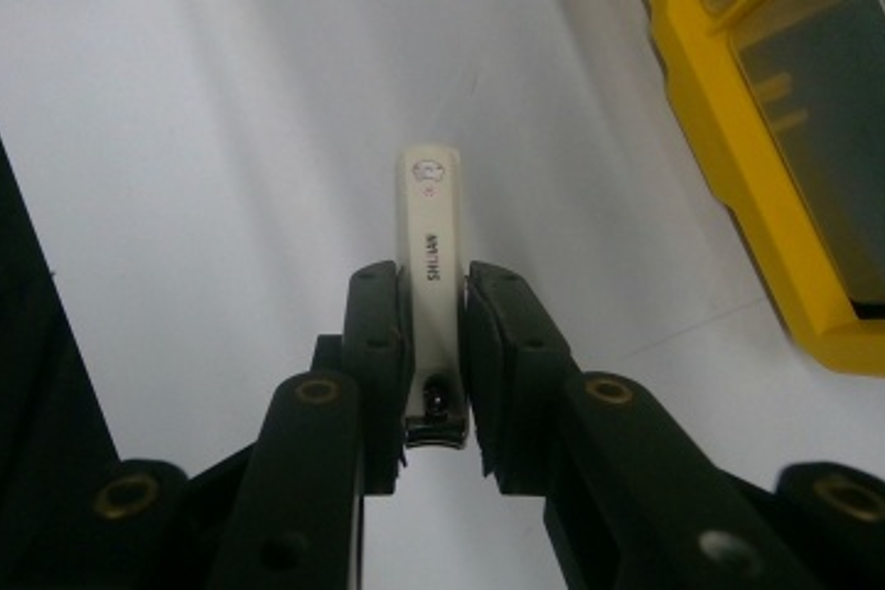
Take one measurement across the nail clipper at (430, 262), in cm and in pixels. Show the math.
Physical size ≈ 5.6 cm
Opposite edges: (426, 145), (438, 445)
Apparent size = √((438 − 426)² + (445 − 145)²) = 300 px
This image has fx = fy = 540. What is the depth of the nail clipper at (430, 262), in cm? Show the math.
Distance = focal length × physical size / apparent size = 540 × 5.6 / 300 = 10.1 cm
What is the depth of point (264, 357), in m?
0.23
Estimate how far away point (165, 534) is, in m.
0.05
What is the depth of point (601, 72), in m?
0.23
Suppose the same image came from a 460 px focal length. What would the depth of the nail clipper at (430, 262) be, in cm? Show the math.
Distance = focal length × physical size / apparent size = 460 × 5.6 / 300 = 8.6 cm
